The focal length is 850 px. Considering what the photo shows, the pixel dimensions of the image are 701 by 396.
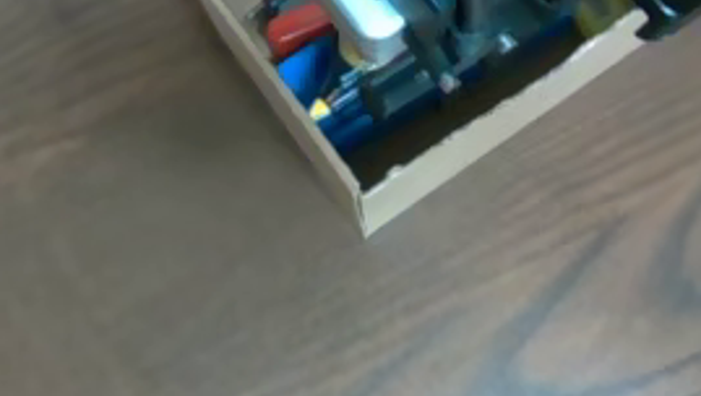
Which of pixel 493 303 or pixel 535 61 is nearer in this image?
pixel 535 61

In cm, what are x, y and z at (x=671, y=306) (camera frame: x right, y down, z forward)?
(15.2, 5.2, 41.2)

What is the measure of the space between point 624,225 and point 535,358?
0.08 m

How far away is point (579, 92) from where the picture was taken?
1.433ft

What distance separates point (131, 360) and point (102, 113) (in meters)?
0.13

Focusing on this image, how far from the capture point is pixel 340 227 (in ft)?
1.41

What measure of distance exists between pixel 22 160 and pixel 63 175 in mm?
26

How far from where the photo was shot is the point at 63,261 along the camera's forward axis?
433mm

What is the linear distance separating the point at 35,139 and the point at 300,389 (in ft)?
0.64

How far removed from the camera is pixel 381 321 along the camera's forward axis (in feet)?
1.37

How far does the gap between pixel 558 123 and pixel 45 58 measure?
10.89 inches

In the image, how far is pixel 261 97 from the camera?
0.45 m

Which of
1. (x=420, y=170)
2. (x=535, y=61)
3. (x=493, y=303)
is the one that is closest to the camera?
(x=420, y=170)

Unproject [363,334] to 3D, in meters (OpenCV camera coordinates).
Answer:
(0.006, 0.067, 0.417)

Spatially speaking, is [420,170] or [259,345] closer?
[420,170]

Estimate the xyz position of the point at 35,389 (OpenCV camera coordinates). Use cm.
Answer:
(-16.1, 9.8, 42.0)

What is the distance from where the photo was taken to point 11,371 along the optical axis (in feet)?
1.39

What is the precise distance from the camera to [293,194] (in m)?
0.43

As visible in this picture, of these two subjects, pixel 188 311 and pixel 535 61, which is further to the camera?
pixel 188 311

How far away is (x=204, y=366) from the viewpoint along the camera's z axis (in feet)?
1.37

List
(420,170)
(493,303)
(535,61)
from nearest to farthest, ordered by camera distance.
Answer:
1. (420,170)
2. (535,61)
3. (493,303)

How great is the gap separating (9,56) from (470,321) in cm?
28.8

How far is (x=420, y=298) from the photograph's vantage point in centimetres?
41.9
